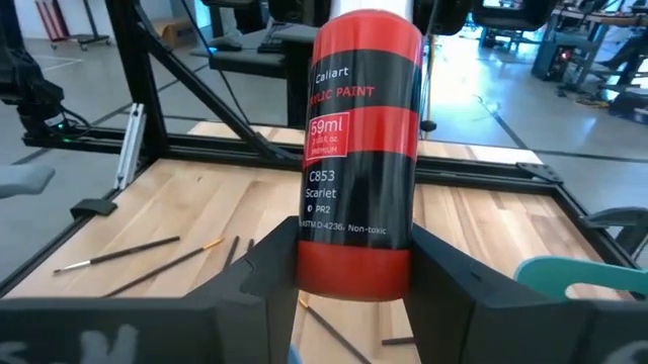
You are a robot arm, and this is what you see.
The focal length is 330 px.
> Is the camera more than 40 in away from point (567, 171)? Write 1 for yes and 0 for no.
1
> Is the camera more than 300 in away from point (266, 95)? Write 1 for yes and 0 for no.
0
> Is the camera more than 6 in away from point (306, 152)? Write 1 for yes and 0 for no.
0
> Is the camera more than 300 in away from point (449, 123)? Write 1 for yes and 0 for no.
0
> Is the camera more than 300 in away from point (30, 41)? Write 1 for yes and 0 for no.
0
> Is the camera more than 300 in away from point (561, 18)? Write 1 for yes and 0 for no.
0
